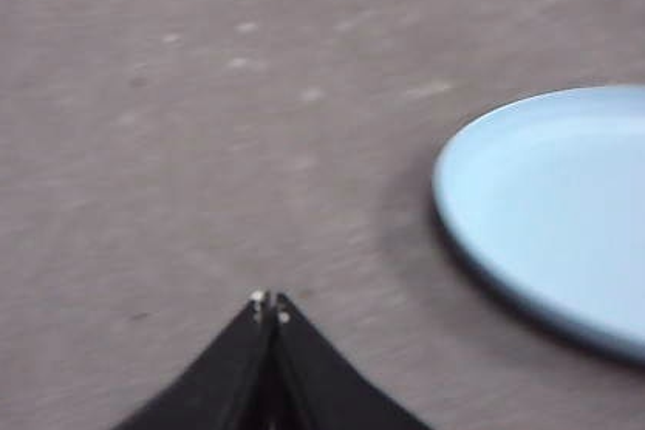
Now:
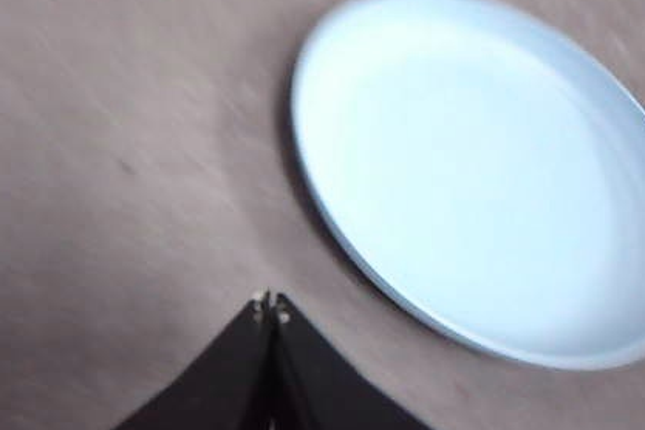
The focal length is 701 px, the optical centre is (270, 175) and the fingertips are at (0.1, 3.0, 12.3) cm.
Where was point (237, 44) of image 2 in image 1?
[381, 185]
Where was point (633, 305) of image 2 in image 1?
out of view
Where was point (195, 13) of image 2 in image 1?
[339, 172]
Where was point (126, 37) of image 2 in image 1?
[284, 203]
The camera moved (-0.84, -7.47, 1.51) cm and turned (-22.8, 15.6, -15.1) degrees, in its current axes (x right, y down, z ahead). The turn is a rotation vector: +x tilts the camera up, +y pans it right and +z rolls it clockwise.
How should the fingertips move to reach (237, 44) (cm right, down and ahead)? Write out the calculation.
In image 1: (381, 185)
Lens distortion: small
With the camera's turn undone = (381, 185) rotated by (22.8, -15.6, 15.1) degrees = (222, -100)
Disparity in y = -100 - 44 = -144 px
Pixels from centre = -100 - 175 = -275 px
Depth = (focal length * move down - pixels from centre * move ahead) / disparity = (701 * (-7.47) - (-275) * 1.51) / (-144) = (-5236.47 - (-415.25)) / (-144) = -4821.22 / (-144) = 33.5 cm
Right of the camera = (x - centre x) * depth / focal length = (237 - 270) * 33.5 / 701 = -1.6 cm
Down from the camera = (y - centre y) * depth / focal length = (44 - 175) * 33.5 / 701 = -6.3 cm
From the fingertips = (right, down, depth) - fingertips = (-1.6, -6.3, 33.5) - (0.1, 3.0, 12.3) = (-1.7, -9.3, 21.2) cm
Would closing now pinch that exact spot? no
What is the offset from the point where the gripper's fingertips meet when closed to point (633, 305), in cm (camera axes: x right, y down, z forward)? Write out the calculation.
In image 1: out of view, so can't triangulate
Depth by eye: about 30.8 cm
Right of the camera = (x - centre x) * depth / focal length = (633 - 270) * 30.8 / 701 = 15.9 cm
Down from the camera = (y - centre y) * depth / focal length = (305 - 175) * 30.8 / 701 = 5.7 cm
From the fingertips = (right, down, depth) - fingertips = (15.9, 5.7, 30.8) - (0.1, 3.0, 12.3) = (15.8, 2.7, 18.5) cm
Would closing now pinch that exact spot? no
